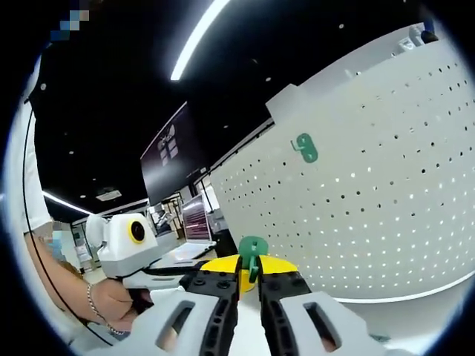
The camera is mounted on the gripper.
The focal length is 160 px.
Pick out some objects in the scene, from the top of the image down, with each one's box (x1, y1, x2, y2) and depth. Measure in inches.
large black display screen: [141, 104, 206, 206]; 27.4 in
laptop: [160, 194, 216, 264]; 30.1 in

